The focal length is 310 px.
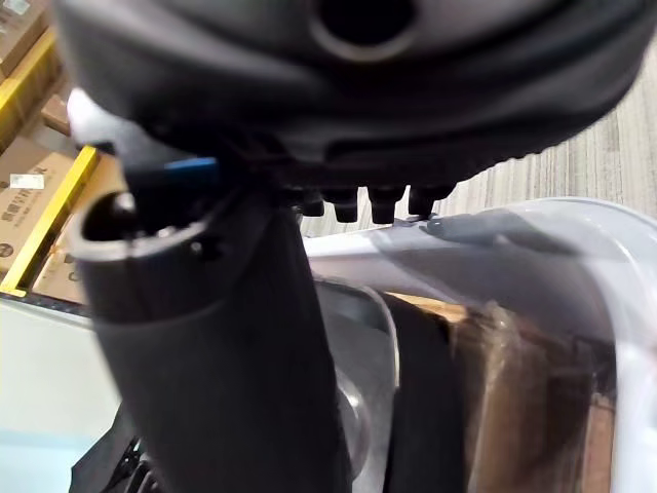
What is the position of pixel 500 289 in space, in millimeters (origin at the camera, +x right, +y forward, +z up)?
(74, 138, -16)

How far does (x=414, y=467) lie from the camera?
0.348ft

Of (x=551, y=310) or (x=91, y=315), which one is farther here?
(x=551, y=310)

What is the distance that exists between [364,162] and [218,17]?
0.032 m

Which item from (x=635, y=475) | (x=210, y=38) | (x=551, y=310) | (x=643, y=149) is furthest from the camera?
(x=643, y=149)

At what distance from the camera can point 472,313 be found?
0.425 ft

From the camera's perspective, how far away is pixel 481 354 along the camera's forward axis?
0.123 m

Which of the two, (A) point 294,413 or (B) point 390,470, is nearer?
(A) point 294,413

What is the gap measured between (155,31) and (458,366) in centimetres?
13.4

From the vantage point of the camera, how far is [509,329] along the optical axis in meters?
0.125

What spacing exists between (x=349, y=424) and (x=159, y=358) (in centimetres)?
9.6

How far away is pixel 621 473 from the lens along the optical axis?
0.300ft

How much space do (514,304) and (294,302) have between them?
114 mm

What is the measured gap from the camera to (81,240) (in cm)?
4.6

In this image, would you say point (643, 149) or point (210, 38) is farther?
point (643, 149)

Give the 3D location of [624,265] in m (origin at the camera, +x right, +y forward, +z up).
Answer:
(0.104, 0.111, -0.004)

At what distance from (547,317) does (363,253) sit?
0.288 feet

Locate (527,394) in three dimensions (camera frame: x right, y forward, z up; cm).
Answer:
(7.6, 12.3, -5.6)

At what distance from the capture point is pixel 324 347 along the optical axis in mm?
74

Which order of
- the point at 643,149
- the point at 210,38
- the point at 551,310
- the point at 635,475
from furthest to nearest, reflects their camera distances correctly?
the point at 643,149 → the point at 551,310 → the point at 635,475 → the point at 210,38

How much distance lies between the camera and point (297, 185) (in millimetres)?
66

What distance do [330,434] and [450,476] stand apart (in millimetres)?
66

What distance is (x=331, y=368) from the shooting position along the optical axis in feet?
0.248
